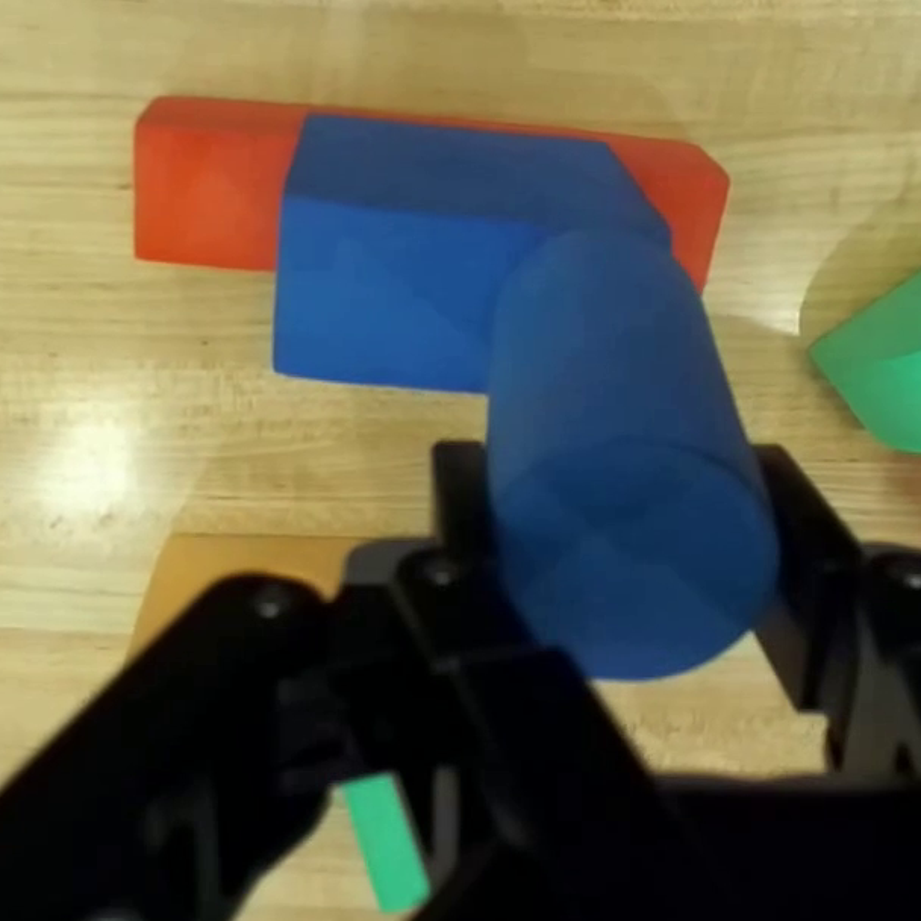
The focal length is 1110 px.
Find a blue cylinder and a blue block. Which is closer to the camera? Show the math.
Blue cylinder: pixel (630, 505), depth ≈ 13.8 cm
Blue block: pixel (421, 209), depth ≈ 20.5 cm
Depths: 13.8 < 20.5
Answer: blue cylinder
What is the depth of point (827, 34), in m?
0.298
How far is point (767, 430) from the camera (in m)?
0.349
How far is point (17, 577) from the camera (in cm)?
37.5
